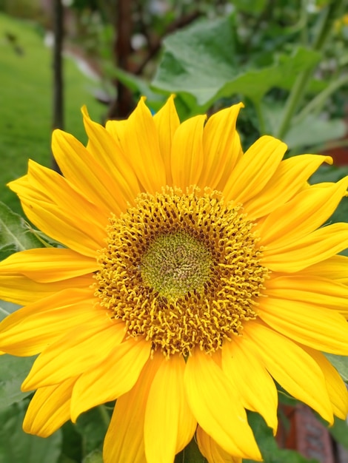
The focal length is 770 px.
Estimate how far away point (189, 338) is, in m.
0.437
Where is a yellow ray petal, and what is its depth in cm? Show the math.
Pixel: (218, 406)
Edge pixels: (191, 356), (249, 458)
Apparent size = √((249 - 191)² + (458 - 356)²) = 117 px
Actual size ≈ 6.1 cm
Depth = focal length · actual size / apparent size = 770 · 6.1 / 117 = 40.1 cm
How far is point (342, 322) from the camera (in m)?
0.415
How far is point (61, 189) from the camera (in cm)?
43.7
